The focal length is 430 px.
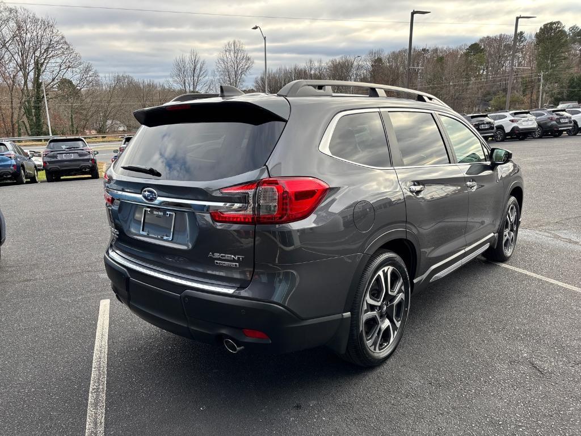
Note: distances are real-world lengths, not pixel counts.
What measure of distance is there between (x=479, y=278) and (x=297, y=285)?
298cm

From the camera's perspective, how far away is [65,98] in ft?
167

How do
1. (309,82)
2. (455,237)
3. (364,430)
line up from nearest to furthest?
(364,430), (309,82), (455,237)

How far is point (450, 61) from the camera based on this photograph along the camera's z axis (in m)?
69.4

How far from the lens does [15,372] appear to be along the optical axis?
297 centimetres

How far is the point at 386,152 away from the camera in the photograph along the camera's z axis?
9.89 ft

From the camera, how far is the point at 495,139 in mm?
27125

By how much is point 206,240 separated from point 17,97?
5752cm

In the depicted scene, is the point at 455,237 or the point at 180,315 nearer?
the point at 180,315

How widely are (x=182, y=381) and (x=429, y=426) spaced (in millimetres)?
1566

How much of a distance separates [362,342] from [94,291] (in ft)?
9.83

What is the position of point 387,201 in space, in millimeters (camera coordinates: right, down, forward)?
(629, -105, 2775)

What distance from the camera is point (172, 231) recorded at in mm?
2547

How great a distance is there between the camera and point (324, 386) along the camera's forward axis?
2754 mm

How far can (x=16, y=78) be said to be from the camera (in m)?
47.6

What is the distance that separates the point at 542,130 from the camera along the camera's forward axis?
2761 cm

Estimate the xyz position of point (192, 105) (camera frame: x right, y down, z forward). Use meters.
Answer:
(-0.63, -0.71, 2.71)

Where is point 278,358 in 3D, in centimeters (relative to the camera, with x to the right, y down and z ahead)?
(-9, 103, 312)

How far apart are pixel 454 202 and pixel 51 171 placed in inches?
613

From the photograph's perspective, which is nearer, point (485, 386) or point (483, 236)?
point (485, 386)

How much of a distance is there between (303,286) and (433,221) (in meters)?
1.45

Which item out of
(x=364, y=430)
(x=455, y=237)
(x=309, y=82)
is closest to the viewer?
(x=364, y=430)

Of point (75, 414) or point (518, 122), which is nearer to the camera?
point (75, 414)
